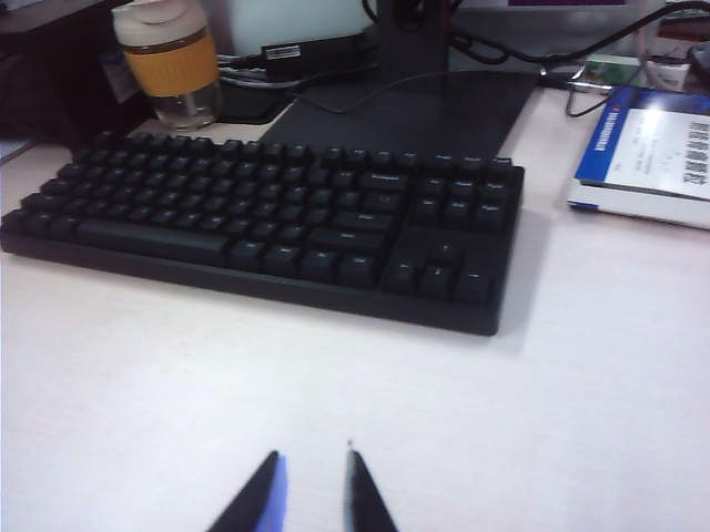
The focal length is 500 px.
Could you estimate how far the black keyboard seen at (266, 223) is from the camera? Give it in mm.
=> 325 mm
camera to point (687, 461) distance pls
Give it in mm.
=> 212 mm
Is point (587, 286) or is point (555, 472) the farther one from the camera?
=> point (587, 286)
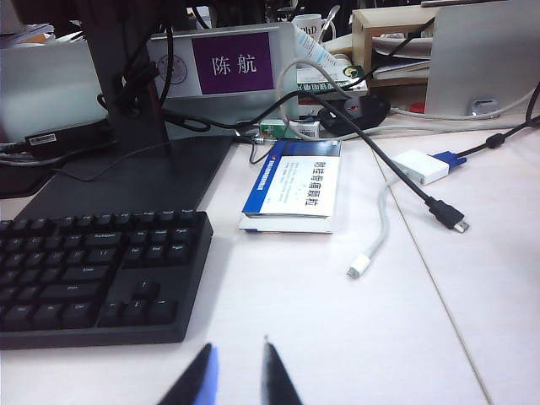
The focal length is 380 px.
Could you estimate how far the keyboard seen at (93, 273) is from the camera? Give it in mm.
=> 326 mm
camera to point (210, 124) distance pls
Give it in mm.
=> 613 mm
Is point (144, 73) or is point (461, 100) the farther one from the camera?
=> point (461, 100)
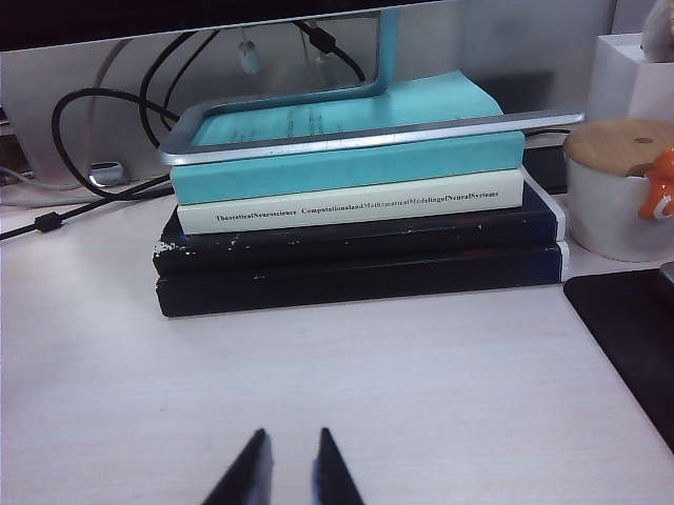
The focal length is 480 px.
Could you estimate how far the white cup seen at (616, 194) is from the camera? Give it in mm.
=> 339 mm
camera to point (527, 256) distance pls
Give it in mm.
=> 336 mm
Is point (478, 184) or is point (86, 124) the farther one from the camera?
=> point (86, 124)
